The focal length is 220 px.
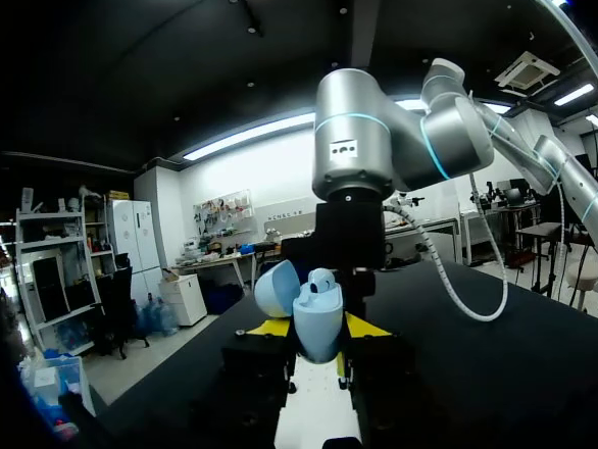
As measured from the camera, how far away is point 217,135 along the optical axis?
301.5 cm

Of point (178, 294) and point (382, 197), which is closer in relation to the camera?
point (382, 197)

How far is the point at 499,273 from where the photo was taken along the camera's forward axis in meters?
1.60

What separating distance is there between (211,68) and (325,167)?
329.9 centimetres

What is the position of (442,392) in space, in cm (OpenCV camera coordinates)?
(13.9, 17.0, 12.9)

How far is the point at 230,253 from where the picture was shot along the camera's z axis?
321.1 centimetres

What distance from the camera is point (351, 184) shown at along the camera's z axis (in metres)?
0.21

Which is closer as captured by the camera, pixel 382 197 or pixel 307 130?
pixel 382 197

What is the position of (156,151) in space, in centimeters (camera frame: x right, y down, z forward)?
(-272.7, -138.6, 326.3)

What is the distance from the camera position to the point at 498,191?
2.15 meters

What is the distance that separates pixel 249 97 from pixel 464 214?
3.56 metres

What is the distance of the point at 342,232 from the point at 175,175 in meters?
4.34

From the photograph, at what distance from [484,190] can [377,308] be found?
138.92 inches

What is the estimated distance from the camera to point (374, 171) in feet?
0.64

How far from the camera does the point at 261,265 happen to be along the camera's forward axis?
2.69m

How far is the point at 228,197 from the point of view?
3.41 m

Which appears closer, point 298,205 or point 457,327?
point 457,327

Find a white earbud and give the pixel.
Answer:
[322, 281]
